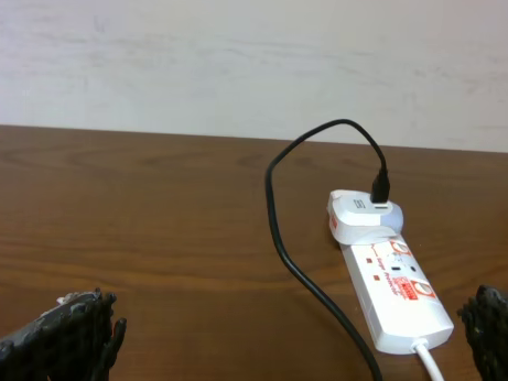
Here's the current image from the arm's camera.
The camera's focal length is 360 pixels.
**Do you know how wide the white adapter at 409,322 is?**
about 6.2 cm

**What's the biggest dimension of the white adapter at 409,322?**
about 15.5 cm

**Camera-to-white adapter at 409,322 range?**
about 27.4 cm

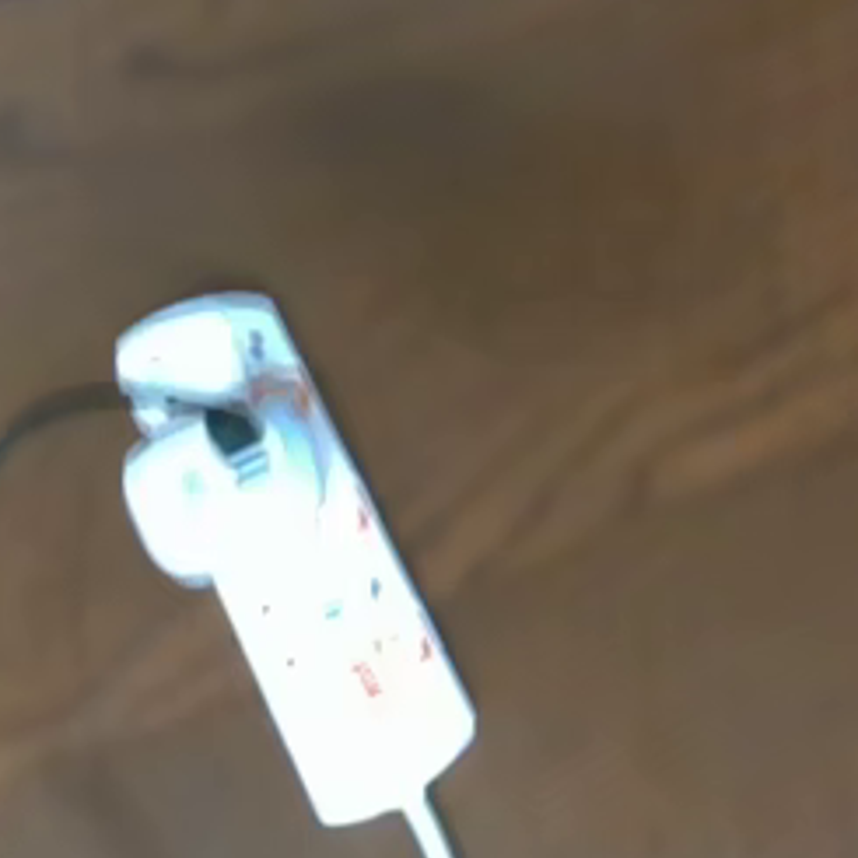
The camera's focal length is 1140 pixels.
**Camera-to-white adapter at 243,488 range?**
about 39.8 cm

